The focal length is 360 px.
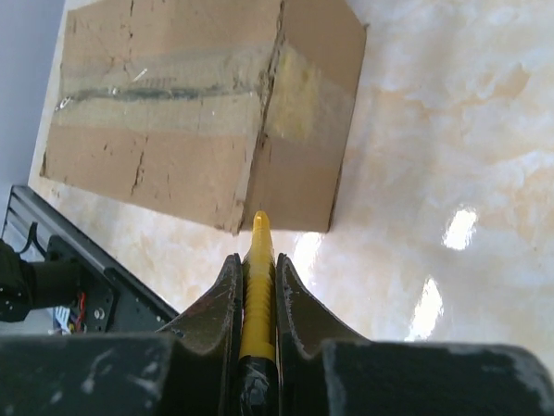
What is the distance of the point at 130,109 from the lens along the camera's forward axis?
0.280 metres

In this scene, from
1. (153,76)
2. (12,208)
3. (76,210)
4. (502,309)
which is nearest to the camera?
(502,309)

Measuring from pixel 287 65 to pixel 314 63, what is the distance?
0.029m

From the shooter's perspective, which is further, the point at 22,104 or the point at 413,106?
the point at 22,104

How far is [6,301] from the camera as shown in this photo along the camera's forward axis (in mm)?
400

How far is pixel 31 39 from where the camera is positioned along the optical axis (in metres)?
0.623

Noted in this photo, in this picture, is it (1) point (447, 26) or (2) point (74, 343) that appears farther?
(1) point (447, 26)

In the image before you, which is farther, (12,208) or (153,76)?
(12,208)

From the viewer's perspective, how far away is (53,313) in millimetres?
549

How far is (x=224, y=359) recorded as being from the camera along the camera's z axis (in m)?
0.068

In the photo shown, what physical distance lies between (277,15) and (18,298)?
421 millimetres

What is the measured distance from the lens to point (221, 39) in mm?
226

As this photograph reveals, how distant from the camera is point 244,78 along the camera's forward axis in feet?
0.699

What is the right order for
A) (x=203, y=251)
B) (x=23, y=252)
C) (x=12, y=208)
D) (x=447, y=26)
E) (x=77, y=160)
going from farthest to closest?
(x=12, y=208) > (x=23, y=252) > (x=203, y=251) > (x=77, y=160) > (x=447, y=26)

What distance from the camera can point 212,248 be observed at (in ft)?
1.184

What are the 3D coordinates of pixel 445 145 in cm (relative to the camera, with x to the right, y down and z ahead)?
(11.1, -4.1, 24.1)

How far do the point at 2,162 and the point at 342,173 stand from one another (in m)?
0.669

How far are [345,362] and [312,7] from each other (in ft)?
0.739

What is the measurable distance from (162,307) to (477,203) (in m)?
0.330

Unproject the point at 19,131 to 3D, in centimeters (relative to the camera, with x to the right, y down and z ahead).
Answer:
(-47.2, -14.1, 65.7)

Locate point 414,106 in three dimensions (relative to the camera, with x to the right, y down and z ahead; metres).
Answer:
(0.096, -0.071, 0.255)

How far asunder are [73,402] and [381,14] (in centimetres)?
30.8

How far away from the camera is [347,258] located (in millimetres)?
276
